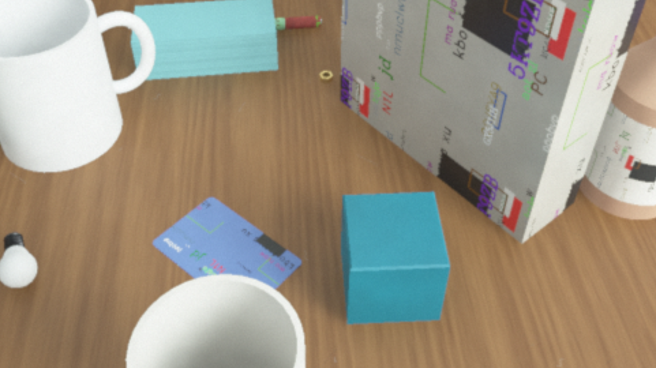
depth at the block at (209, 37) (inches)	22.7
straight-line distance the bulb at (17, 263) to the card at (225, 247) (inches)	5.0
front-most of the spot at (146, 335), the card at (225, 247)	spot at (146, 335)
the spot at (90, 191) range from camera (inches)	20.3
distance from camera to the spot at (589, 119) (inches)	17.2
measured depth of the bulb at (17, 263) (inches)	17.6
the spot at (231, 15) depth from viewpoint (inches)	23.5
the spot at (378, 72) ↔ the block at (209, 37) distance (inches)	5.8
